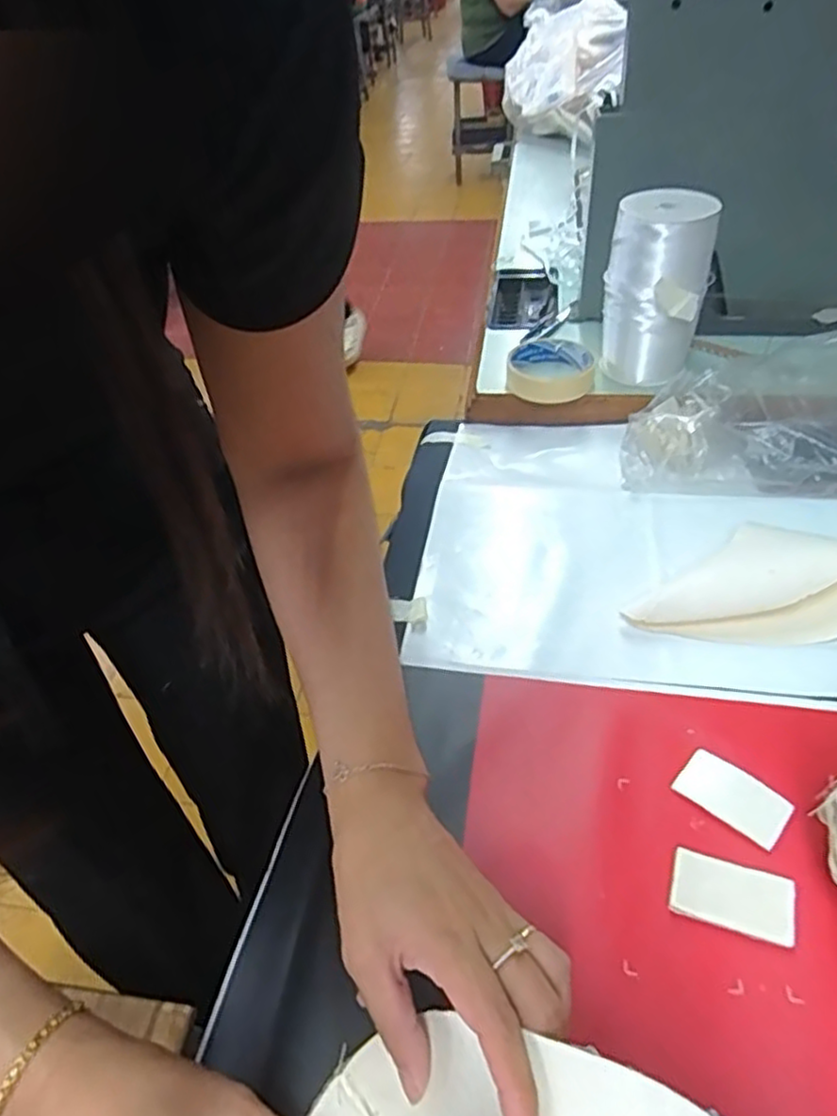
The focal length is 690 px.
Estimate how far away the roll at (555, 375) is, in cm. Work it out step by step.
Edges: (506, 372), (594, 372)
True size ≈ 8.9 cm
Apparent size = 594 - 506 = 88 px
Distance from the camera = focal length * true size / apparent size = 690 * 8.9 / 88 = 69.8 cm
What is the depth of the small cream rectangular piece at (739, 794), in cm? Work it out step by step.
Edges: (684, 765), (784, 830)
True size ≈ 6.6 cm
Apparent size = sqrt((784 - 684)^2 + (830 - 765)^2) = 119 px
Distance from the camera = focal length * true size / apparent size = 690 * 6.6 / 119 = 38.3 cm
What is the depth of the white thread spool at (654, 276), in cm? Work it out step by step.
Edges: (675, 188), (633, 388)
True size ≈ 19.2 cm
Apparent size = sqrt((675 - 633)^2 + (388 - 188)^2) = 204 px
Distance from the camera = focal length * true size / apparent size = 690 * 19.2 / 204 = 64.9 cm
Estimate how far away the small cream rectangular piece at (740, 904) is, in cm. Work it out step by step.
Edges: (671, 880), (796, 916)
True size ≈ 6.5 cm
Apparent size = sqrt((796 - 671)^2 + (916 - 880)^2) = 130 px
Distance from the camera = focal length * true size / apparent size = 690 * 6.5 / 130 = 34.5 cm
